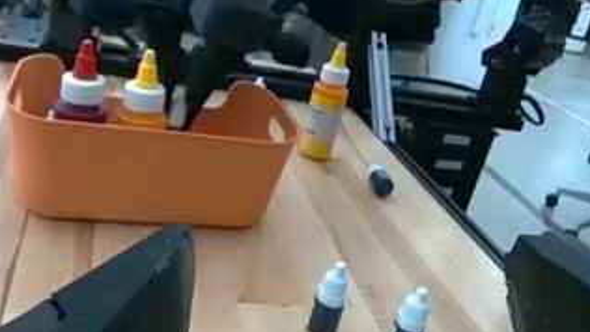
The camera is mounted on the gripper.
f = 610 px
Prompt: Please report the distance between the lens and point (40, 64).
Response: 0.459m

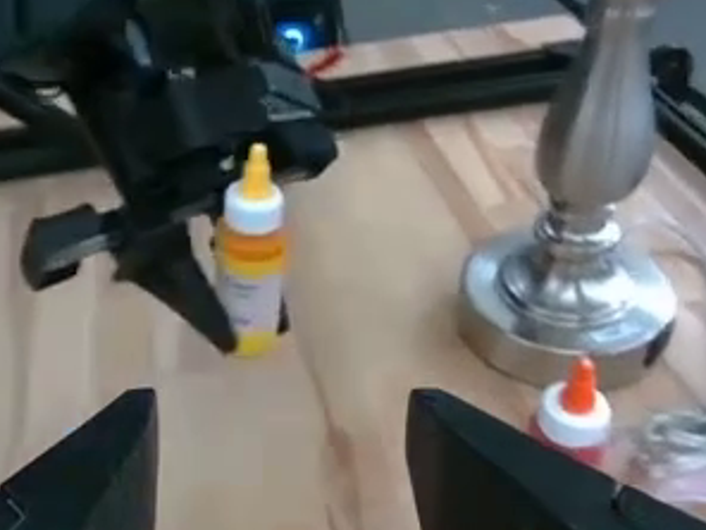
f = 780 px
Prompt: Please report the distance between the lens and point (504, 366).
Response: 0.497m

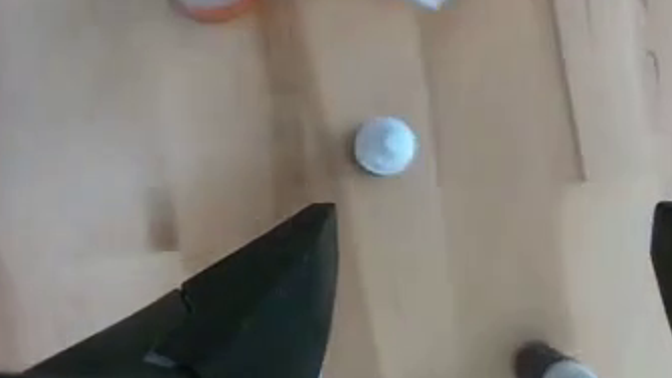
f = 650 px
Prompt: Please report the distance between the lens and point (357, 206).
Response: 0.231m

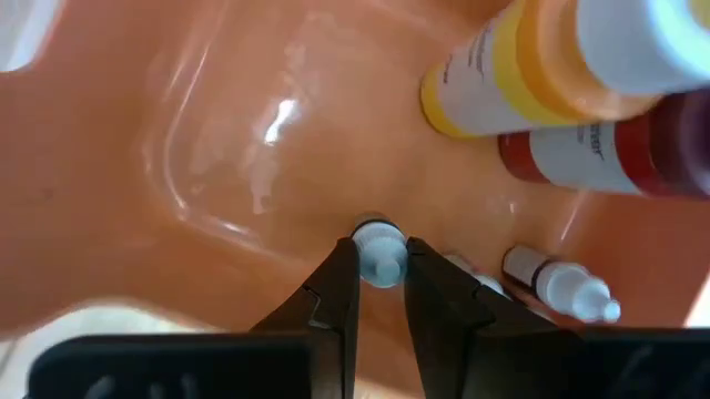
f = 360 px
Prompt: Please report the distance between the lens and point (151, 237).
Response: 0.125m

